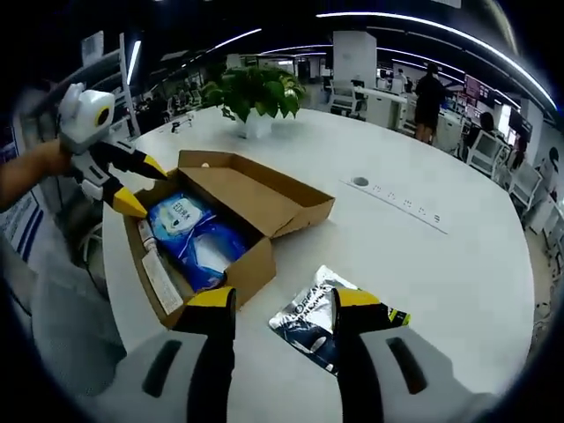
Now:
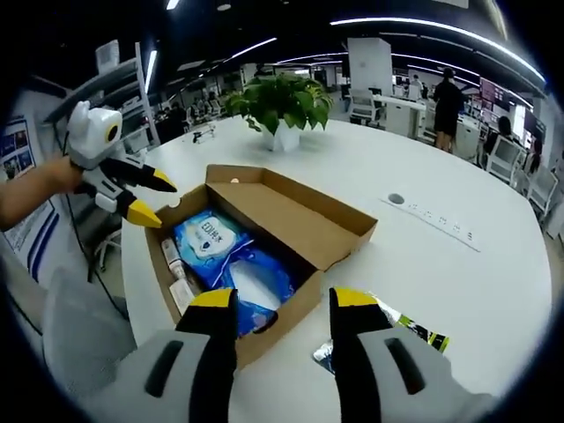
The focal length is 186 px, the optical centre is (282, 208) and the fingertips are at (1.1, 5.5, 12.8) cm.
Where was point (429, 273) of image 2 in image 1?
[388, 250]
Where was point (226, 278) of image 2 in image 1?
[191, 249]
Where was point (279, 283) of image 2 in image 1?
[234, 251]
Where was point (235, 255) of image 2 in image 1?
[199, 228]
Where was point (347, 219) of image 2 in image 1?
[305, 198]
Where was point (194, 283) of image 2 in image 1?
[164, 257]
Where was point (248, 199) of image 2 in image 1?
[216, 181]
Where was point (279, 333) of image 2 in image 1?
[240, 302]
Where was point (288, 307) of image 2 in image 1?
[237, 268]
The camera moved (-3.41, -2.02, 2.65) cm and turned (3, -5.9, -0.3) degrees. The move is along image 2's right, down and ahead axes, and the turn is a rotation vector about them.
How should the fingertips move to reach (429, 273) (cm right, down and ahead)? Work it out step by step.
Match in image 1: (388, 250)
Lens distortion: too large to triangulate
Depth ≈ 22.2 cm
Right of the camera ≈ 24.4 cm
Down from the camera ≈ 10.8 cm
Offset = (right, down, depth) − fingertips = (24.4, 10.8, 22.2) − (1.1, 5.5, 12.8) = (23.3, 5.3, 9.4) cm
Between the fingers? no
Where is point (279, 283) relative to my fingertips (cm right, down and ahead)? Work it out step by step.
Match in image 1: (234, 251)
Lens distortion: too large to triangulate
Depth ≈ 20.5 cm
Right of the camera ≈ -0.3 cm
Down from the camera ≈ 8.8 cm
Offset = (right, down, depth) − fingertips = (-0.3, 8.8, 20.5) − (1.1, 5.5, 12.8) = (-1.4, 3.3, 7.7) cm
Between the fingers? no
